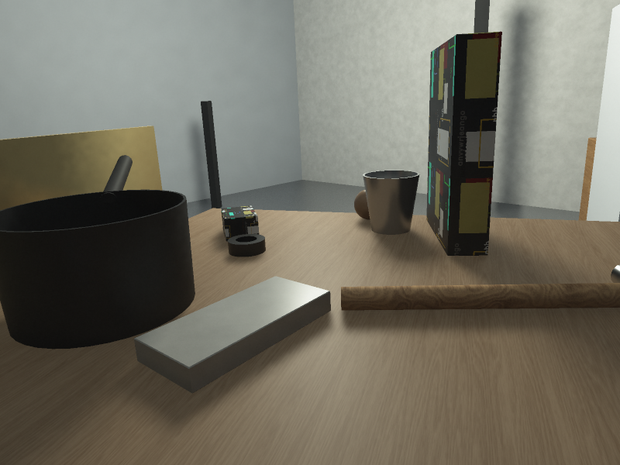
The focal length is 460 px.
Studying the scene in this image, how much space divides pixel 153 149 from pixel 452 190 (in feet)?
2.250

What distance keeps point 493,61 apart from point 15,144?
69.9cm

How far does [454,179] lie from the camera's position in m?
0.601

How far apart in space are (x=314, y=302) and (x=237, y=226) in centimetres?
32.5

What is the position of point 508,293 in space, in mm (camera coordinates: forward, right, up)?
(453, 198, -60)

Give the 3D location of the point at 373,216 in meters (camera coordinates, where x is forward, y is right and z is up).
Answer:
(0.748, 0.105, 0.026)

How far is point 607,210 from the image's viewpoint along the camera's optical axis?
1.876 metres

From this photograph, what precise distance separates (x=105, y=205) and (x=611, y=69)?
214.5 cm

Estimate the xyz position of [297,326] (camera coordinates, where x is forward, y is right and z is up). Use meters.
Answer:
(0.439, -0.012, -0.091)

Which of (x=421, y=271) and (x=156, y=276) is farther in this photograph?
(x=421, y=271)

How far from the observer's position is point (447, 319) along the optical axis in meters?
0.450

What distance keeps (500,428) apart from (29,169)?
0.753 metres

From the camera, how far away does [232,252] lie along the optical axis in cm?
67.3

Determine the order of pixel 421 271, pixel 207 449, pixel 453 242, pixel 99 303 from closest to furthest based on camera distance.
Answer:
pixel 207 449
pixel 99 303
pixel 421 271
pixel 453 242

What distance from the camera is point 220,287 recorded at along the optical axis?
0.556 metres

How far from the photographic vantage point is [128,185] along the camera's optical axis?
0.943 m

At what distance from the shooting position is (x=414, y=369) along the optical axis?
370mm

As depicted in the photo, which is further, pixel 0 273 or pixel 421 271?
pixel 421 271

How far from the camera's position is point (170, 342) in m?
0.382

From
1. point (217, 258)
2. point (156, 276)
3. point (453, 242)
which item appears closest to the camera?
point (156, 276)

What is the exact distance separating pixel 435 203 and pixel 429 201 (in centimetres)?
5.7

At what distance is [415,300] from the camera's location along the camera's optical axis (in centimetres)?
45.9

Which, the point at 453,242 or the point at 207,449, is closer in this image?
the point at 207,449
